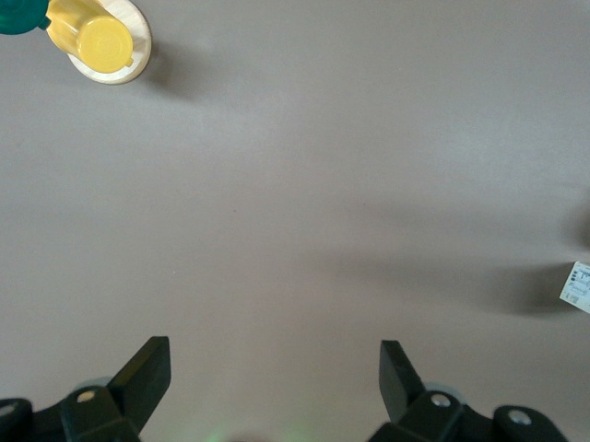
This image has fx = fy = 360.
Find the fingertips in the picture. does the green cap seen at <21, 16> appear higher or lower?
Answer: Higher
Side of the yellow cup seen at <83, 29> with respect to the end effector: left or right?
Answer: left
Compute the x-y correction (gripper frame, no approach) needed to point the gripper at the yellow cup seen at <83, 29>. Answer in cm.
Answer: 23.1 left; 26.0 up
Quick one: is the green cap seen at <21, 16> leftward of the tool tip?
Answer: Yes
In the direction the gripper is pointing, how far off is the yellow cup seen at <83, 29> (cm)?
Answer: 25.6
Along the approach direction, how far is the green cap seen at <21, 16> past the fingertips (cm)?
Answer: 16.4
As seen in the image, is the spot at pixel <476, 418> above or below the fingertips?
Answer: Below
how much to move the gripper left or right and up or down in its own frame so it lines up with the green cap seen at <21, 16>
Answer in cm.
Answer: 22.8 left; 22.9 up
